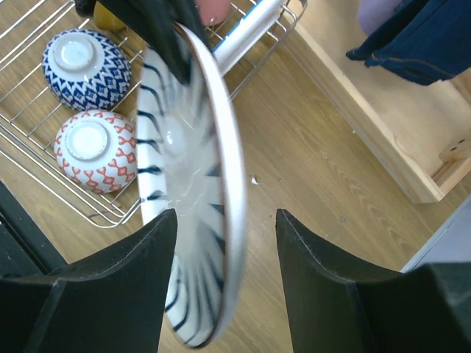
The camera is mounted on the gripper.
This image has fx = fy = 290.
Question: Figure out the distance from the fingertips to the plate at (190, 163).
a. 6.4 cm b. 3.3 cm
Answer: a. 6.4 cm

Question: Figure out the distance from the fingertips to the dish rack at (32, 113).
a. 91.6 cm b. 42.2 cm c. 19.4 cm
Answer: b. 42.2 cm

